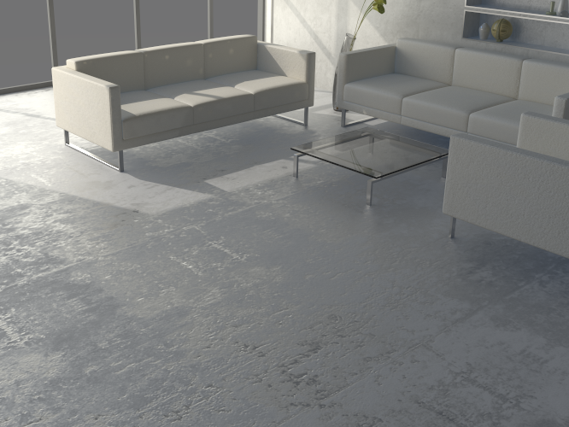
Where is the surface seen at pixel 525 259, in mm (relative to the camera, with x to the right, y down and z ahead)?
(1230, 230, 3972)

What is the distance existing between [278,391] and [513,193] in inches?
63.9

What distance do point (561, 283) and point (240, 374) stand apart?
5.63 ft

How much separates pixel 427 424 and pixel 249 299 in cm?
107

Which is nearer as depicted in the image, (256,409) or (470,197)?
(256,409)

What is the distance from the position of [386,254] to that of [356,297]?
0.50 metres

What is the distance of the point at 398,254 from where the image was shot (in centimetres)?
398

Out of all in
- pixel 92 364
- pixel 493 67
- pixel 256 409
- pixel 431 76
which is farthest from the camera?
pixel 431 76

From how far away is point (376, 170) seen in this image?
181 inches

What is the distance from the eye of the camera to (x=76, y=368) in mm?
2952

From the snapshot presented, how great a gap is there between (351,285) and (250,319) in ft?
1.89

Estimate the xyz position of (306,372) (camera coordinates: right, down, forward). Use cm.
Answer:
(8, 62, 299)

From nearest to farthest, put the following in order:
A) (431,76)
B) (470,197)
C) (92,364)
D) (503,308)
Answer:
1. (92,364)
2. (503,308)
3. (470,197)
4. (431,76)

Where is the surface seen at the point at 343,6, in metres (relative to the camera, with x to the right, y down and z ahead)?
(0.54, -1.88, 6.85)

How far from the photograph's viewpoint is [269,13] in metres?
8.66

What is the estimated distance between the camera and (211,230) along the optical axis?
4190mm

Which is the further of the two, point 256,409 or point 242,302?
point 242,302

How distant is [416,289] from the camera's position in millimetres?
3640

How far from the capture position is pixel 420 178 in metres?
5.05

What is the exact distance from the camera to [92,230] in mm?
4147

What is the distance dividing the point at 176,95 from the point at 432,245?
7.64 ft

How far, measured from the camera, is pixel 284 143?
18.6 feet
